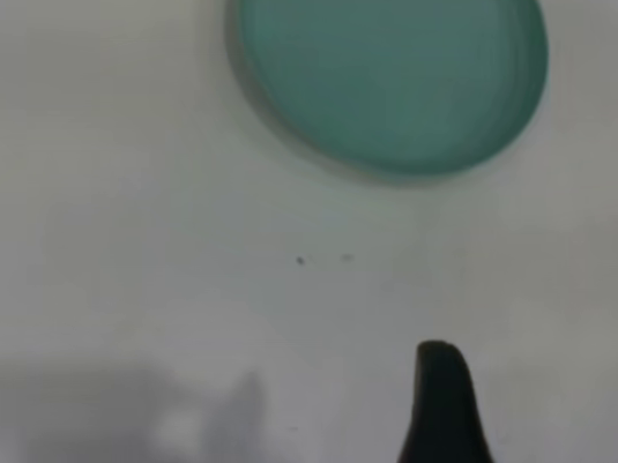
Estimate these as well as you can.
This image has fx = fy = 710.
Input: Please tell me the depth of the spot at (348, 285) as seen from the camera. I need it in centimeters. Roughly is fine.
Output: Seen from the camera, the spot at (348, 285) lies at a depth of 40 cm.
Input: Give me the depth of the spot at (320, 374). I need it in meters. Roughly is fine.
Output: From where the picture was taken, the spot at (320, 374) is about 0.39 m away.
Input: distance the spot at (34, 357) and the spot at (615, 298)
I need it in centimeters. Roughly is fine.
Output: As the crow flies, the spot at (34, 357) to the spot at (615, 298) is 34 cm.
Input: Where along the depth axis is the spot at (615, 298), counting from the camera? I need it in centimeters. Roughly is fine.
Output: The camera is separated from the spot at (615, 298) by 45 cm.
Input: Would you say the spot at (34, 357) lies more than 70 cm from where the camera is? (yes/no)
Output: No.
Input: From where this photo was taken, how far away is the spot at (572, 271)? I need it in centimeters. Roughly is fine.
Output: In camera coordinates, the spot at (572, 271) has a depth of 44 cm.
